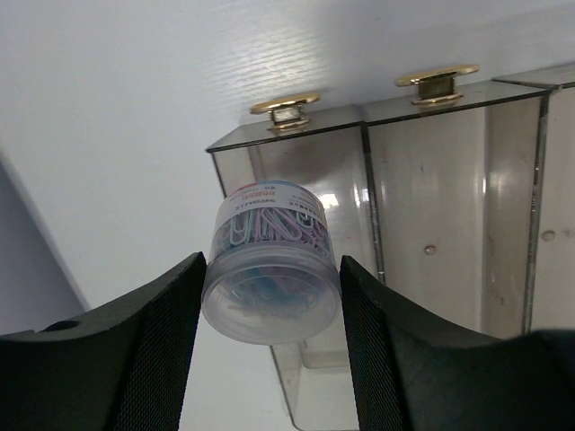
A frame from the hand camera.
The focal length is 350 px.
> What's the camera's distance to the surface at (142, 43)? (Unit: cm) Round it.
22cm
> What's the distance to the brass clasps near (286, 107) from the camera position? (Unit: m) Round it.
0.19m
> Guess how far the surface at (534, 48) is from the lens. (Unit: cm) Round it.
20cm
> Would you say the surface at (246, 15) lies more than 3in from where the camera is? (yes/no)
yes
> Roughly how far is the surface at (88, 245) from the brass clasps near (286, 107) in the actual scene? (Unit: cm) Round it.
21cm
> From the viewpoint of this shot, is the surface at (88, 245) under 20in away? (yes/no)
yes
